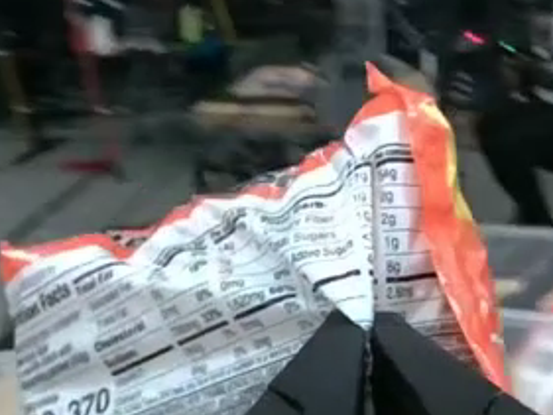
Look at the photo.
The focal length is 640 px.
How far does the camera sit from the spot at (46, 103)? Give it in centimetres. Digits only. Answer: 502.9
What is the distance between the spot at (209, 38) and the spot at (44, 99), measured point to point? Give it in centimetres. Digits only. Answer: 138.9
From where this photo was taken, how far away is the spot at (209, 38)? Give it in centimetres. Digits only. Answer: 473.7
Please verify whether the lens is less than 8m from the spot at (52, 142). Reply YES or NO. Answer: YES
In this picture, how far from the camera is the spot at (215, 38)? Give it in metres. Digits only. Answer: 4.735
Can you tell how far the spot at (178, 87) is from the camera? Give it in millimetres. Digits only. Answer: 4795
